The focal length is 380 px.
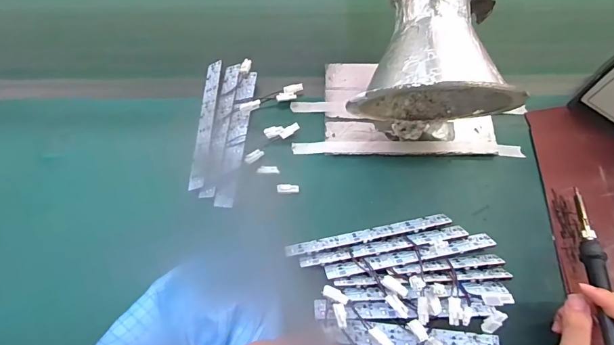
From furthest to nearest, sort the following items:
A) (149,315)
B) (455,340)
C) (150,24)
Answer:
(150,24) → (455,340) → (149,315)

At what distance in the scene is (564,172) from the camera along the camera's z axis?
48.1 centimetres

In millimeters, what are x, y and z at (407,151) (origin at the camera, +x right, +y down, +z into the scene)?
(129, -27, 488)

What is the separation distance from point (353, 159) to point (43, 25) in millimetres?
525

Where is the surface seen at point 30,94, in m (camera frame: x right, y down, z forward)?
(-0.391, -0.110, 0.532)

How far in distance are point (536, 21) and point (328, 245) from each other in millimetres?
513

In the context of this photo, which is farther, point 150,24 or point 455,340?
point 150,24

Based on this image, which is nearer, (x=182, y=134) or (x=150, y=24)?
(x=182, y=134)

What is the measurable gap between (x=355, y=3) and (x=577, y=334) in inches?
20.42

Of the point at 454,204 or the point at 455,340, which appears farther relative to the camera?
the point at 454,204

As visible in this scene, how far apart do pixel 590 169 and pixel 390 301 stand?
32.5 cm

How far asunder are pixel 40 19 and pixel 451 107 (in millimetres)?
633

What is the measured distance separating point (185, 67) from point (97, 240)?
0.911 feet

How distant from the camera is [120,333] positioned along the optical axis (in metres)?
0.174

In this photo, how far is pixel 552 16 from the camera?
1.995ft

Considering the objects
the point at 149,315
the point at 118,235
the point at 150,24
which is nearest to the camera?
the point at 149,315

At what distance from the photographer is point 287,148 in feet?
1.619

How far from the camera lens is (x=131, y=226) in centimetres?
48.1

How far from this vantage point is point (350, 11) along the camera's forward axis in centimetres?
60.0

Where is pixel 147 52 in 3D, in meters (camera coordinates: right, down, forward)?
(-0.244, -0.184, 0.579)

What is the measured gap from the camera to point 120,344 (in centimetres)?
16.9

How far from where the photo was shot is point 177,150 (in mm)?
515

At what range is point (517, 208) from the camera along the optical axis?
18.25 inches
